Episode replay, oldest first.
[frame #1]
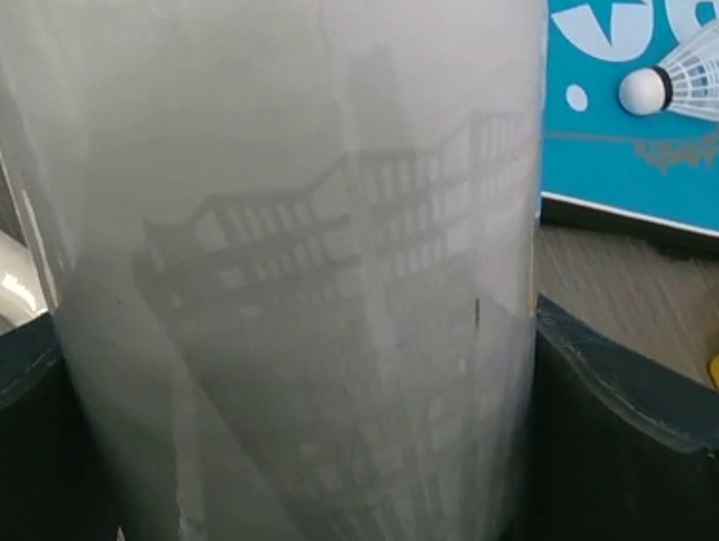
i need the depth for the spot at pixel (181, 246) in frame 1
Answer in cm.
6.9 centimetres
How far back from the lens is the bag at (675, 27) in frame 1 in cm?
47.8 centimetres
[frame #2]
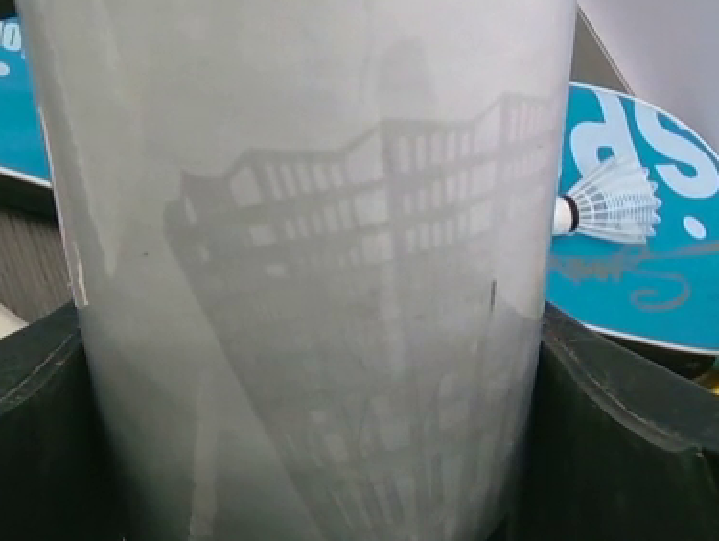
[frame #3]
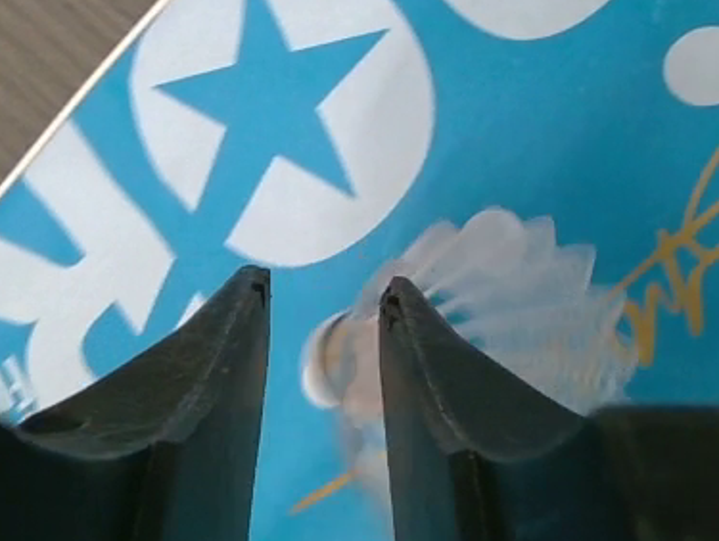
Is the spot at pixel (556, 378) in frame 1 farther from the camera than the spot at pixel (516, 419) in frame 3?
yes
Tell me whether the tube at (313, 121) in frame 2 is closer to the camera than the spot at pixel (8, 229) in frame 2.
yes
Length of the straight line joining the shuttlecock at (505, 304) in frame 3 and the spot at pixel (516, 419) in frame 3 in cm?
11.7 centimetres
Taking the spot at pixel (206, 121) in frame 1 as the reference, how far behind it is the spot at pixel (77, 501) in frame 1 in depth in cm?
4.0 centimetres
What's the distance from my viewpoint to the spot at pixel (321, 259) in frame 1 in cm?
7.1 centimetres
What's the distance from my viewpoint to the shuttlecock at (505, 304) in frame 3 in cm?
19.4 centimetres
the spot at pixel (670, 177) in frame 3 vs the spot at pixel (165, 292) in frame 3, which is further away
the spot at pixel (165, 292) in frame 3
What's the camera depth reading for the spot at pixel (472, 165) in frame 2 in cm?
7.4 centimetres
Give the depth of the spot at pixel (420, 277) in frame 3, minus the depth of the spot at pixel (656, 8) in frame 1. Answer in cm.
-26.6 centimetres
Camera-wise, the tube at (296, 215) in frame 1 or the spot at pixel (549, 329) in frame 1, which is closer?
the tube at (296, 215) in frame 1
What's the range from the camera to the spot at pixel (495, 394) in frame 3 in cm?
8.8 centimetres
